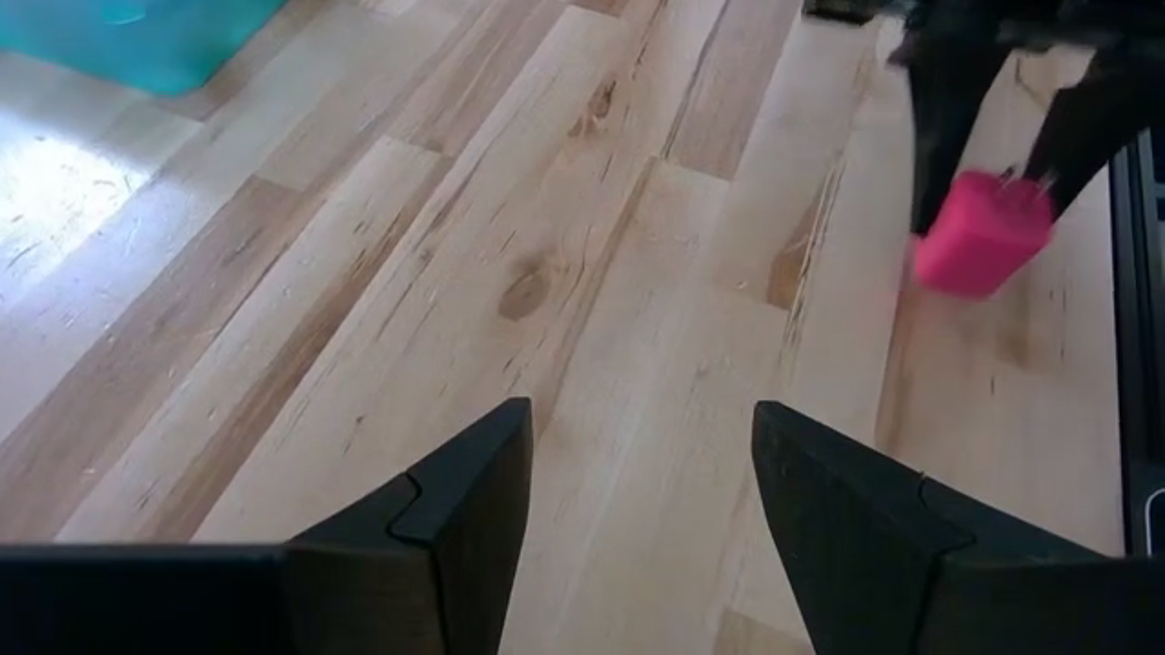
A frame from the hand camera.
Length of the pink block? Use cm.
I'd put the pink block at 5.1 cm.
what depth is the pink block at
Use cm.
22.7 cm.
